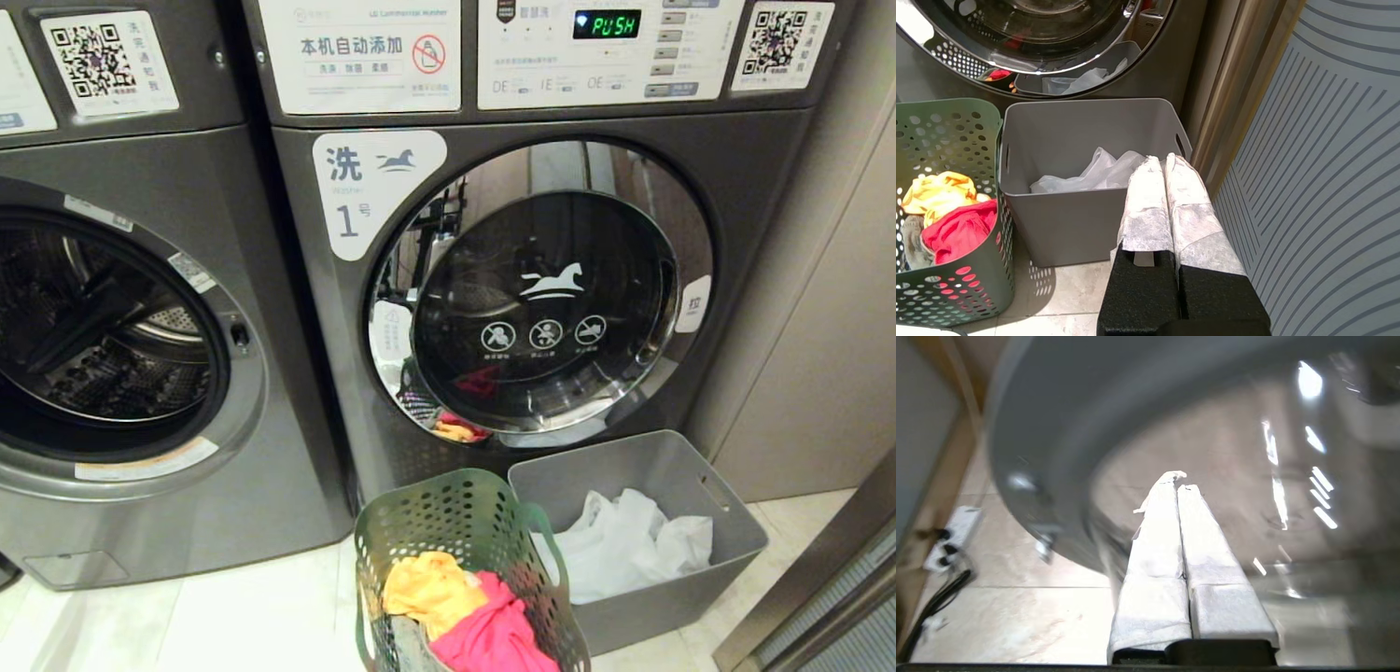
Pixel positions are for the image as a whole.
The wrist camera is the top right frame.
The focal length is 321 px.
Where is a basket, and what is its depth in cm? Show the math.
Pixel: (919, 134)
Edges: (916, 102), (916, 325)
Size in the image = 325 - 102 = 223 px
Physical size ≈ 41.7 cm
Distance from the camera = focal length * physical size / size in the image = 321 * 41.7 / 223 = 60.0 cm
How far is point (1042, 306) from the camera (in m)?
0.671
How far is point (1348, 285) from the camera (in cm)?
22.8
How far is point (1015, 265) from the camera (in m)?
0.727
